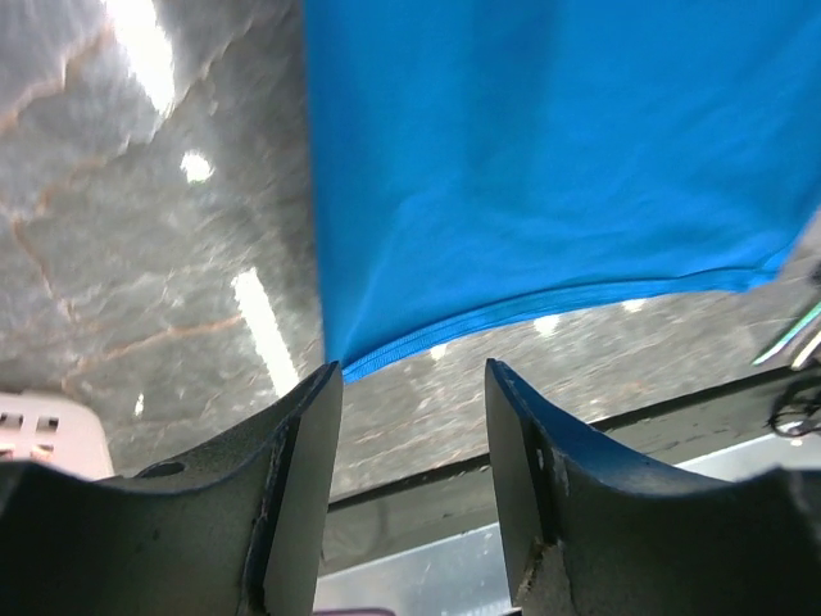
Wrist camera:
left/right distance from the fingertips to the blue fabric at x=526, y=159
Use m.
Relative to the jaws, the side-to-side position of the blue fabric is 0.040 m right.
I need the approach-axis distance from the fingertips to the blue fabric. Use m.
Along where the gripper points, the separation between its tips and the blue fabric is 0.073 m.
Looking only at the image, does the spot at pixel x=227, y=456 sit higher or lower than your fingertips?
In the image, the spot at pixel x=227, y=456 appears lower than the fingertips.
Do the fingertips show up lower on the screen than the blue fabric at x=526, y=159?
Yes.
